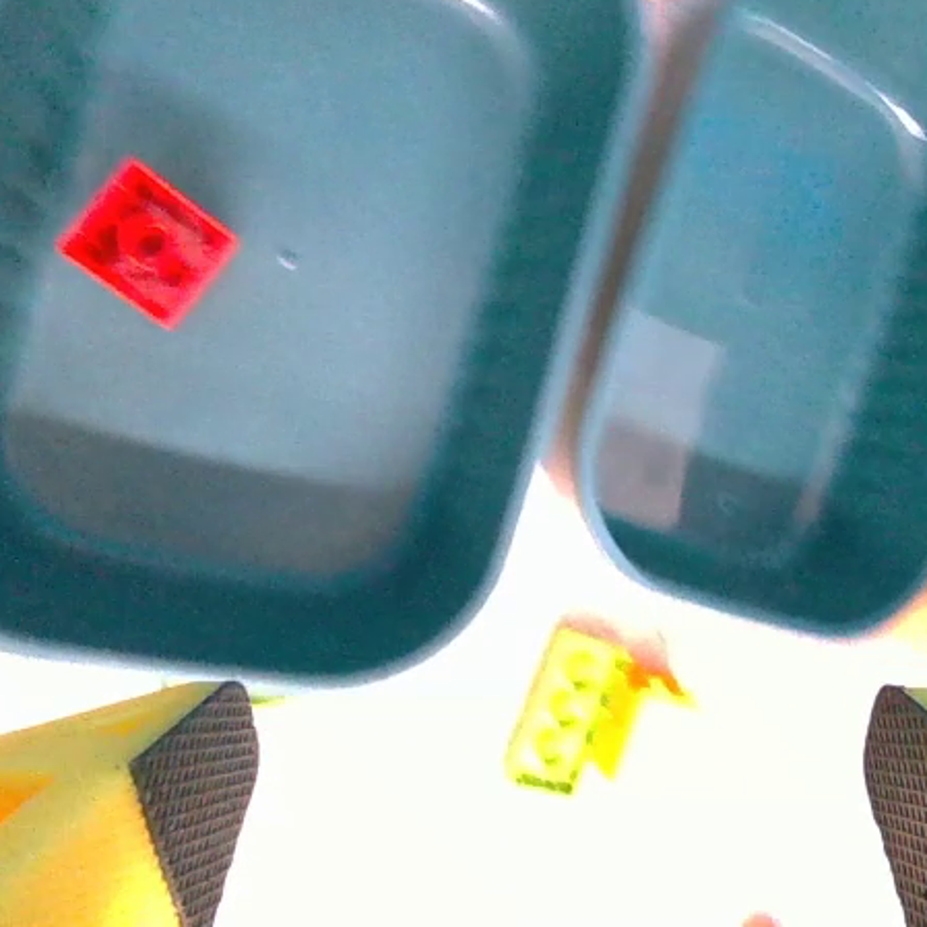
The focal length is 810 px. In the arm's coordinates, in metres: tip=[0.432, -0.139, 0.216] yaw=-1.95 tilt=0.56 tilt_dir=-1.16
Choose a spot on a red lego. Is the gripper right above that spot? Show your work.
Red lego: pixel (143, 240)
Spot straight below the gripper: (326, 482)
Gap right in the image: about -0.052 m
Gap up in the image: about 0.074 m
Image right, in the arm's axes = (cos(yaw), sin(yaw)) = (cos(-1.95), sin(-1.95)) = (-0.370, -0.929)
Image up, in the arm's axes = (-sin(yaw), cos(yaw)) = (0.929, -0.370)
Move = gap right * image right + gap up * image up = -0.052 * (-0.370, -0.929) + 0.074 * (0.929, -0.370) = (0.088, 0.021) m
Target = tip + move = (0.432, -0.139) + (0.088, 0.021) = (0.520, -0.118) m
Distance to move = sqrt(0.088^2 + 0.021^2) = 0.090 m
Lined up (within 0.02 m)? 0.090 >= 0.02, so no
